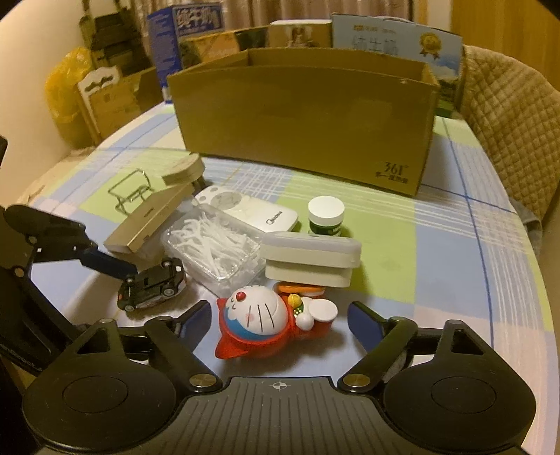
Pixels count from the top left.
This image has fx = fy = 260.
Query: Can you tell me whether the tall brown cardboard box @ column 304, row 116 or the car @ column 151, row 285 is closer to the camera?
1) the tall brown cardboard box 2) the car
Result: 2
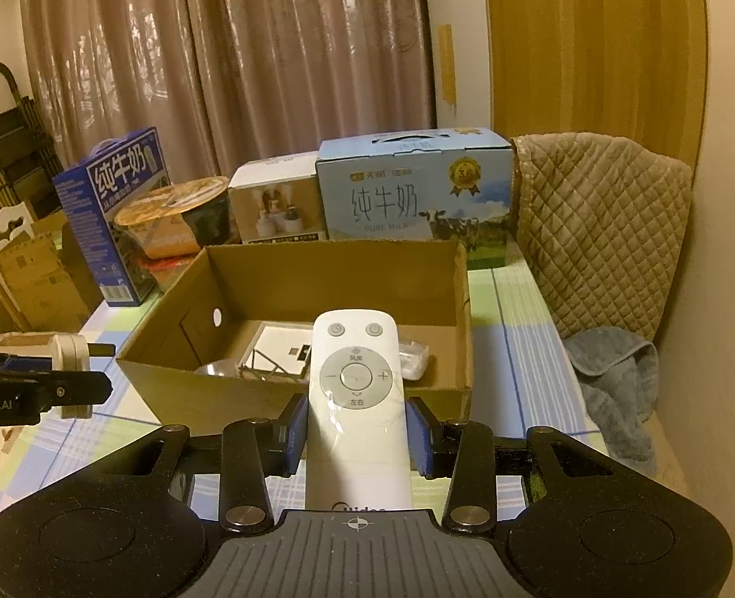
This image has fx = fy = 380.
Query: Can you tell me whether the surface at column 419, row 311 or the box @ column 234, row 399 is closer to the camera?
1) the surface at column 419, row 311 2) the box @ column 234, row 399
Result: 2
